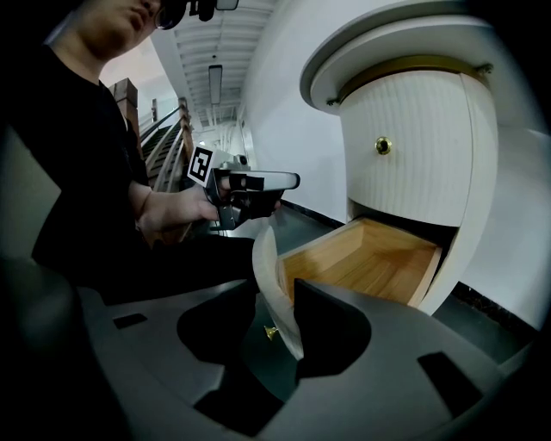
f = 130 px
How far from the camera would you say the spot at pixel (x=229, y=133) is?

4.474m

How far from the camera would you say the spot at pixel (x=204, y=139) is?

4.434m

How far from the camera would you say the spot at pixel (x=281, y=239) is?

1.175m

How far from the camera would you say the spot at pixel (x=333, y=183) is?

0.953m

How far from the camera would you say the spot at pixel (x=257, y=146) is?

2.496m

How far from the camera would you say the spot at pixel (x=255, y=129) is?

2.330m

